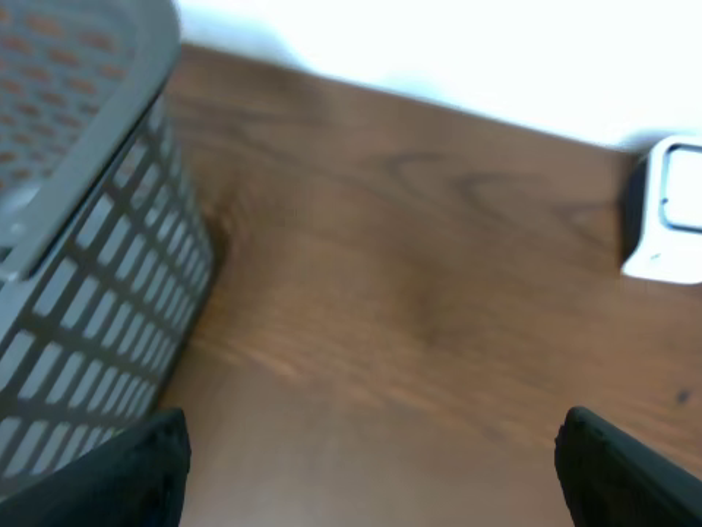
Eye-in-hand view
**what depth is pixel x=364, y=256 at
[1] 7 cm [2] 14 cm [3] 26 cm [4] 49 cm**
4

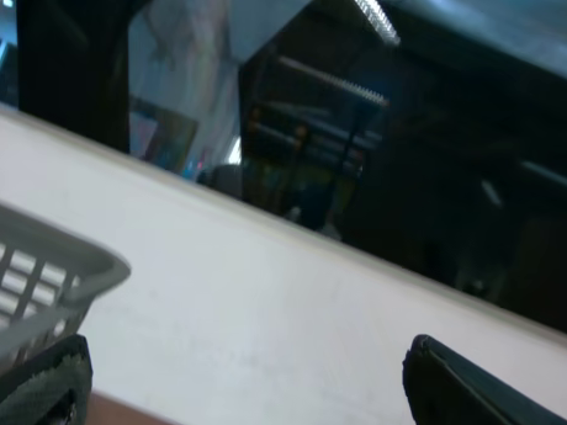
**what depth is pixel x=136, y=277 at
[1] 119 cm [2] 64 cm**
2

